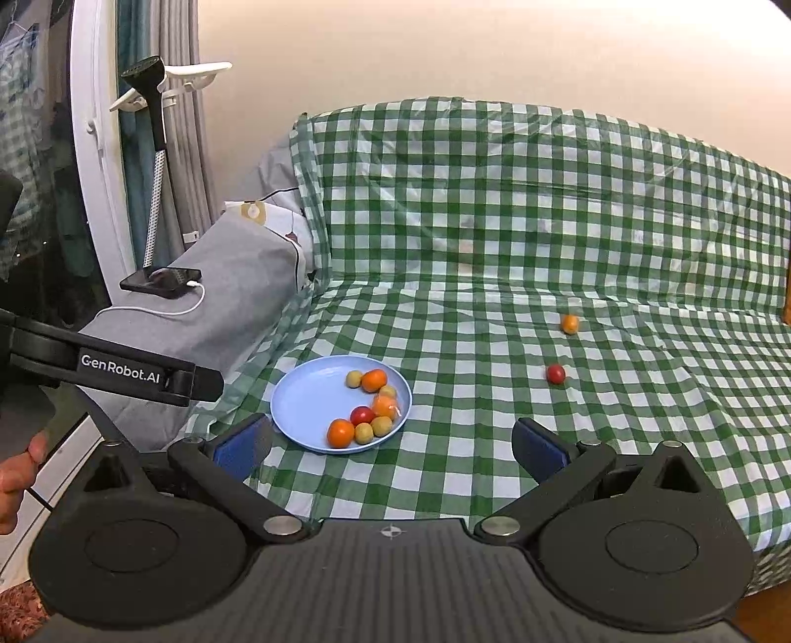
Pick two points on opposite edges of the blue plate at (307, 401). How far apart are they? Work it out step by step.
Physical size ≈ 19.9 cm
Edge pixels: (270, 410), (413, 399)
Size in the image = √((413 - 270)² + (410 - 399)²) = 143 px
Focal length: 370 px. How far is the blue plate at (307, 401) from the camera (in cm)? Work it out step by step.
Depth = focal length · physical size / size in the image = 370 · 19.9 / 143 = 51.5 cm
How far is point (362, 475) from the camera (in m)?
0.421
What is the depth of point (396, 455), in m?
0.448
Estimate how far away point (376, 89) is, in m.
0.864
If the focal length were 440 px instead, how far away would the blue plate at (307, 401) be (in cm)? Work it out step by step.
Depth = focal length · physical size / size in the image = 440 · 19.9 / 143 = 61.2 cm
